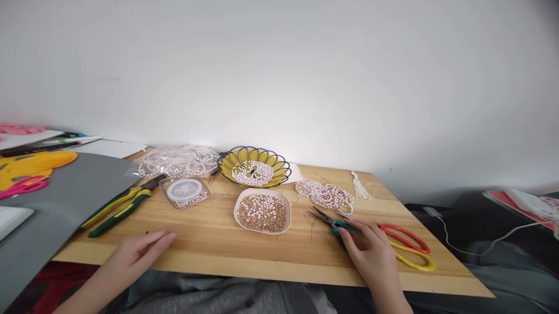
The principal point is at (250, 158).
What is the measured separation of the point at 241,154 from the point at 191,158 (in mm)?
160

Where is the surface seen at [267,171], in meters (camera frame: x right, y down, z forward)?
(0.056, 0.058, 0.445)

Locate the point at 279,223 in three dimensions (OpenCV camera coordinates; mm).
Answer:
(68, 201, 315)

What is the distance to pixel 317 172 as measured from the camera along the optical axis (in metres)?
0.503

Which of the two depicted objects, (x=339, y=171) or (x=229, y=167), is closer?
(x=229, y=167)

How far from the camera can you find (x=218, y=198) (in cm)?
35.9

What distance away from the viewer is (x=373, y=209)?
1.276ft

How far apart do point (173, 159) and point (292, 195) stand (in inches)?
15.08

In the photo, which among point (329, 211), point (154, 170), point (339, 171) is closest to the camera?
point (329, 211)

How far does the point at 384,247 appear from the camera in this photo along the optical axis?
0.799ft

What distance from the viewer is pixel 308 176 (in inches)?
18.93

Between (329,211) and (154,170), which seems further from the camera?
(154,170)

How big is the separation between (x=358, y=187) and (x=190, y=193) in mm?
532

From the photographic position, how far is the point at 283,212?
0.337m

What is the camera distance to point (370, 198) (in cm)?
42.6

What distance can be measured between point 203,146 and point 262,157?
216mm

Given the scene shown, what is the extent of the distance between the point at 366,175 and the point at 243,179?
47.6 cm

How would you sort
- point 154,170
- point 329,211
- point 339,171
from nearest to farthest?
point 329,211, point 154,170, point 339,171

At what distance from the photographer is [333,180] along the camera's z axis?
1.559ft

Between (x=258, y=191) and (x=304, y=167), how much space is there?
0.234 metres

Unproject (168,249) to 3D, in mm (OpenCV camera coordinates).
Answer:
(-153, 228, 254)

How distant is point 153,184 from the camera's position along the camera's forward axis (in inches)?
14.15
